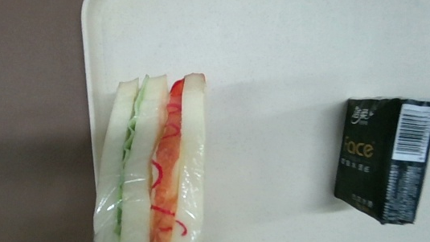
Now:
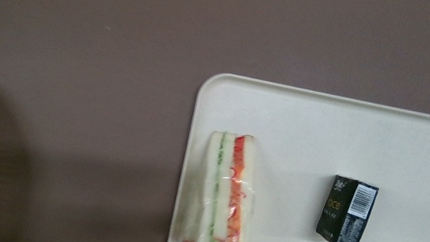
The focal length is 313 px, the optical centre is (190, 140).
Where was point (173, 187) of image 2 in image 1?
[89, 190]
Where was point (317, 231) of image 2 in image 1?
[336, 195]
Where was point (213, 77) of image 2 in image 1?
out of view
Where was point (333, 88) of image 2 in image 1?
out of view
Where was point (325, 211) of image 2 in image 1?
[344, 163]
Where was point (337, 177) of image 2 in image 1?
[351, 102]
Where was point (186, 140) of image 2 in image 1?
[88, 105]
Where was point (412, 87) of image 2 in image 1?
out of view
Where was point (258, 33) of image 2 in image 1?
out of view
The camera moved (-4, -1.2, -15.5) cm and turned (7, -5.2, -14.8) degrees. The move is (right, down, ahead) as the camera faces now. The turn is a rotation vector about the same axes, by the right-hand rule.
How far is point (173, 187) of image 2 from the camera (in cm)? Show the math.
Match in image 1: (89, 190)
Lens distortion: small
Without the rotation = (89, 190) rotated by (-7, 5.2, 14.8) degrees = (103, 204)
Parallax in x = 103 - 173 = -70 px
Pixels from centre = 103 - 190 = -87 px
Depth = (focal length * move right - pixels from centre * move ahead) / parallax = (313 * (-4) - (-87) * (-15.5)) / (-70) = (-1252 - 1348.5) / (-70) = -2600.5 / (-70) = 37.1 cm
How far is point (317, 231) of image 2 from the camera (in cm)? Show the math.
Match in image 1: (336, 195)
Lens distortion: small
Without the rotation = (336, 195) rotated by (-7, 5.2, 14.8) degrees = (352, 282)
Parallax in y = 282 - 231 = 51 px
Pixels from centre = 282 - 140 = 142 px
Depth = (focal length * move down - pixels from centre * move ahead) / parallax = (313 * (-1.2) - 142 * (-15.5)) / 51 = (-375.6 - (-2201)) / 51 = 1825.4 / 51 = 35.8 cm
